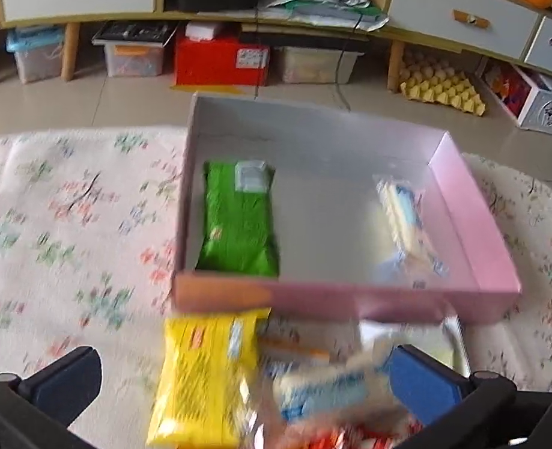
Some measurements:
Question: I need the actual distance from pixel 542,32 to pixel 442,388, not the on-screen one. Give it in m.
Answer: ~1.346 m.

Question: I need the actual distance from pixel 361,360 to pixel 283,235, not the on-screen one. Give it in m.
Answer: ~0.127 m.

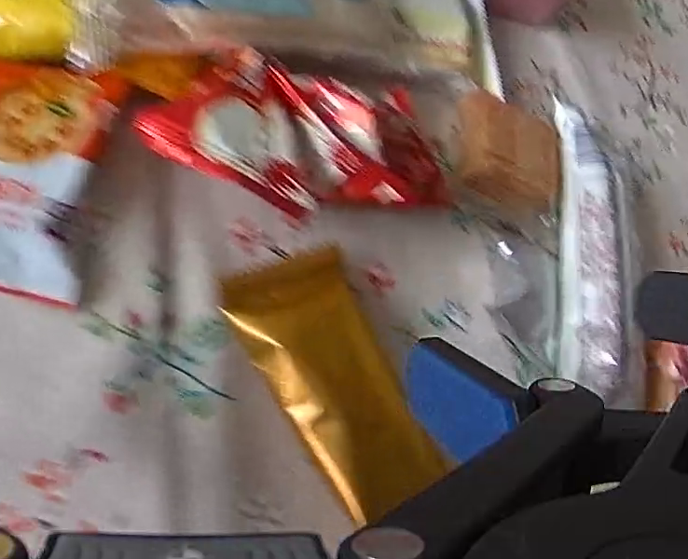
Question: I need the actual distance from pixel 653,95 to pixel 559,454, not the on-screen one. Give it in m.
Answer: ~0.309 m.

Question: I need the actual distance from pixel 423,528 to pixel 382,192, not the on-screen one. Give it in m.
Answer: ~0.144 m.

